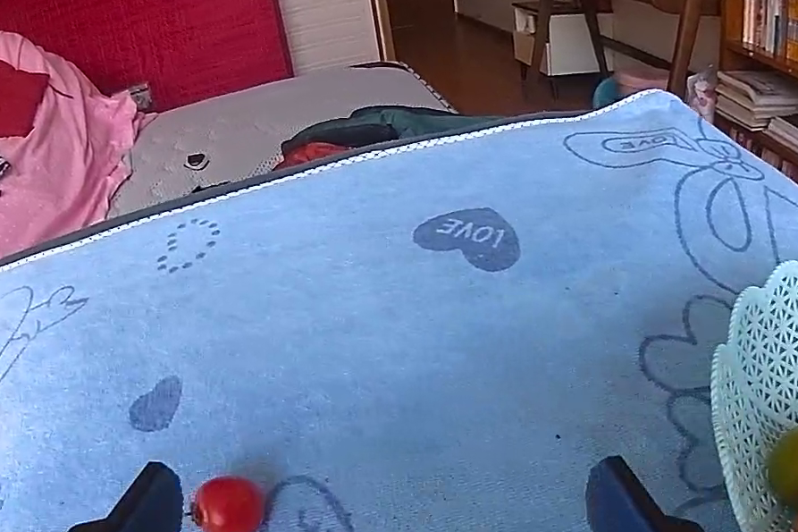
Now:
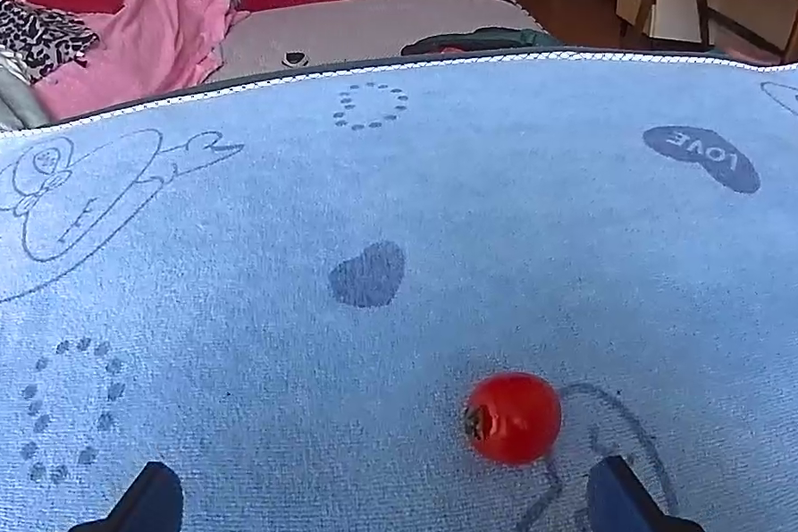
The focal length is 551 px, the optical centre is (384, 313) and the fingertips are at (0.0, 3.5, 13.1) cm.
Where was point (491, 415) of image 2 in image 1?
[201, 510]
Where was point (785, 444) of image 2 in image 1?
[485, 508]
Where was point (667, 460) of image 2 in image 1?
out of view
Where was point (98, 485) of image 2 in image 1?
out of view
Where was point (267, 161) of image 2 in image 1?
[100, 312]
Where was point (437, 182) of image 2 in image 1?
[216, 316]
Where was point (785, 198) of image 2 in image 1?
[544, 263]
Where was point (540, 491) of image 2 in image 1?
out of view
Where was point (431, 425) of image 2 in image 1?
[184, 516]
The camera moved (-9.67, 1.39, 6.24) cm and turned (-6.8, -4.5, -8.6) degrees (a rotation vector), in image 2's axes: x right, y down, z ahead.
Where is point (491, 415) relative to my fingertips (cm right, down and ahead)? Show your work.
Same point in image 1: (201, 510)
Lens distortion: too large to triangulate
Depth ≈ 15.4 cm
Right of the camera = (x − centre x) × depth ÷ focal length = (491 − 384) × 15.4 ÷ 551 = 3.0 cm
Down from the camera = (y − centre y) × depth ÷ focal length = (415 − 313) × 15.4 ÷ 551 = 2.9 cm
Offset = (right, down, depth) − fingertips = (3.0, 2.9, 15.4) − (0.0, 3.5, 13.1) = (3.0, -0.6, 2.3) cm
Would closing now pinch that exact spot? no
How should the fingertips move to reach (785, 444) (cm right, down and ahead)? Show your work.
Same point in image 1: (485, 508)
Lens distortion: too large to triangulate
Depth ≈ 15.4 cm
Right of the camera ≈ 14.3 cm
Down from the camera ≈ 4.7 cm
Offset = (right, down, depth) − fingertips = (14.3, 4.7, 15.4) − (0.0, 3.5, 13.1) = (14.3, 1.2, 2.3) cm
Would closing now pinch that exact spot? no
